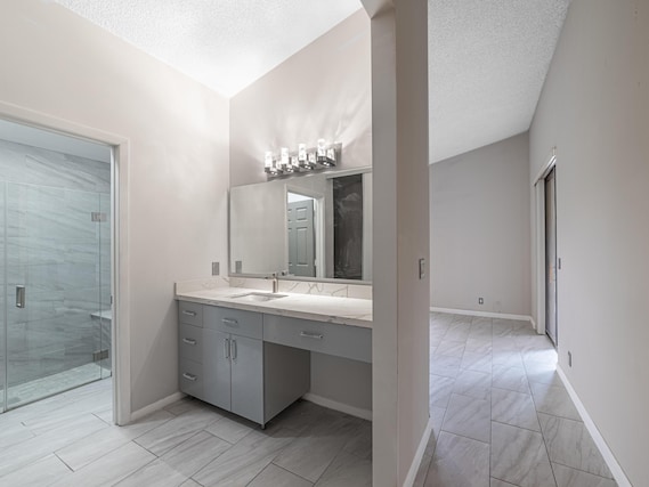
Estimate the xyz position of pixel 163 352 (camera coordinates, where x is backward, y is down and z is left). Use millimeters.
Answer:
(-2435, 863, 1266)

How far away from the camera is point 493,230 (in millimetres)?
4975

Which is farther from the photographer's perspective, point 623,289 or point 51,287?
point 51,287

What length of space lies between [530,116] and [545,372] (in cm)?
334

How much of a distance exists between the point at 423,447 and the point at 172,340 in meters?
2.00

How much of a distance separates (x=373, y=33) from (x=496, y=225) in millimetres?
4461

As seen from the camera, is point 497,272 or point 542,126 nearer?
point 542,126

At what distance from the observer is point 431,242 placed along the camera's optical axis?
5.51m

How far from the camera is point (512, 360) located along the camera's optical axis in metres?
3.19

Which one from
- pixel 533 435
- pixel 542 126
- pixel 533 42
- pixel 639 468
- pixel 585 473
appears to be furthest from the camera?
pixel 542 126

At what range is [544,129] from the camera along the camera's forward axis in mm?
3432

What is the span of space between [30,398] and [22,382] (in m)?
0.30

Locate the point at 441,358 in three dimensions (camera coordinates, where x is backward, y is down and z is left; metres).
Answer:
(-3.31, 1.25, -1.27)

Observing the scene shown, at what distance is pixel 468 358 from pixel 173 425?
2840 mm

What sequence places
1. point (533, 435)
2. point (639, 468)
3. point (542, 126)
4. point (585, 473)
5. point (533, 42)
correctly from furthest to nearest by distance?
point (542, 126) > point (533, 42) > point (533, 435) > point (585, 473) > point (639, 468)

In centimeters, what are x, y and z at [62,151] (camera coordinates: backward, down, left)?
(-314, -93, 265)

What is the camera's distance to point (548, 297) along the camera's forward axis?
391 cm

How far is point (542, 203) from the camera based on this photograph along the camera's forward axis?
3978 millimetres

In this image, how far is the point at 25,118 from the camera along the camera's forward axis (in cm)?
175

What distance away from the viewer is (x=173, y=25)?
2106 mm

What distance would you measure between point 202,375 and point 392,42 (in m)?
2.48

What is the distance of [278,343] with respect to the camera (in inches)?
79.4

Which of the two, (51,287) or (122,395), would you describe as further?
(51,287)
